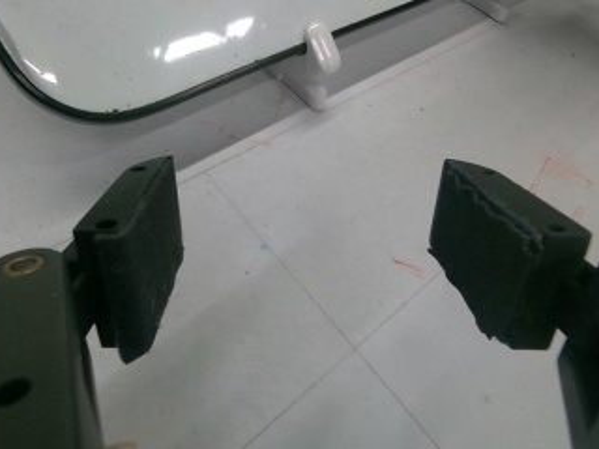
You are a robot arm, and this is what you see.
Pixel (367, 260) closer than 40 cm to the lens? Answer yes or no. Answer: yes
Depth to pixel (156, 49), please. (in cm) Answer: 13.9 cm
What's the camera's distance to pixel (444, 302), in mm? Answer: 154 mm
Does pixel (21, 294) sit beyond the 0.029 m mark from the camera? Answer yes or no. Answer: yes
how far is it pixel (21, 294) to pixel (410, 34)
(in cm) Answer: 25.0 cm
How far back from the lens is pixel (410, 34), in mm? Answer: 248 mm
